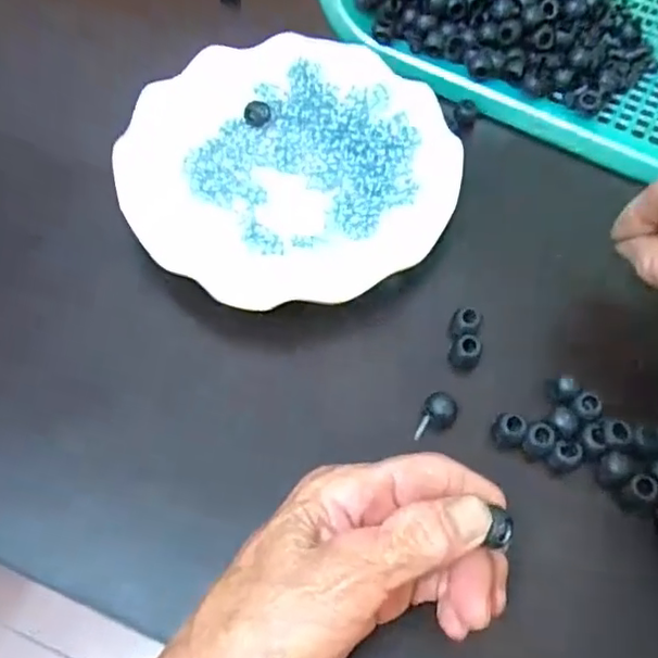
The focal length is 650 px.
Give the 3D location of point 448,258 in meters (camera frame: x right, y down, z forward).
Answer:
(0.082, -0.048, 0.444)

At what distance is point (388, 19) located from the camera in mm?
416

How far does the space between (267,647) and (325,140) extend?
0.276 m

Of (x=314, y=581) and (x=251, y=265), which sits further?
(x=251, y=265)

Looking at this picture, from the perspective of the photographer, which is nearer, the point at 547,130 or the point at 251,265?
the point at 251,265

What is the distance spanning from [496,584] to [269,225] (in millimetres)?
214

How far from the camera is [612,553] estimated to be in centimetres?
29.7

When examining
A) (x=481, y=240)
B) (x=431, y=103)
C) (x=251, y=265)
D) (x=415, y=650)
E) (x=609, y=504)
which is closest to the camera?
(x=415, y=650)

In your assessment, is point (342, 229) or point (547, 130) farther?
point (547, 130)

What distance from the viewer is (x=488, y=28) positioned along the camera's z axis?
409 millimetres

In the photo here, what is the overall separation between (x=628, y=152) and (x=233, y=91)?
0.784ft

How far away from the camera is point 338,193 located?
36.8 centimetres

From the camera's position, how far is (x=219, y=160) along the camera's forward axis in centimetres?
37.6

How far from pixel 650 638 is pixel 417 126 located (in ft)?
0.931

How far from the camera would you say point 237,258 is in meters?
0.342

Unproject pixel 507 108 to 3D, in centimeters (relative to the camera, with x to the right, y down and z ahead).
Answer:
(11.0, -13.7, 40.2)

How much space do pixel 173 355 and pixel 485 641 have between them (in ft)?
1.735

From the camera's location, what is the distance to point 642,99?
0.415 meters

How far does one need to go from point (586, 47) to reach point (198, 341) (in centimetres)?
48.8

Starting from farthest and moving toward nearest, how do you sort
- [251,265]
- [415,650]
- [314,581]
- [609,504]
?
[251,265], [609,504], [415,650], [314,581]

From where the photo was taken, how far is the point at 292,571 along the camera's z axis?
0.220 metres

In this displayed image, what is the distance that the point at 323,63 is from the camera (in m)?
0.400

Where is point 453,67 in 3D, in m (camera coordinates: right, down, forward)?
(0.078, -0.164, 0.407)
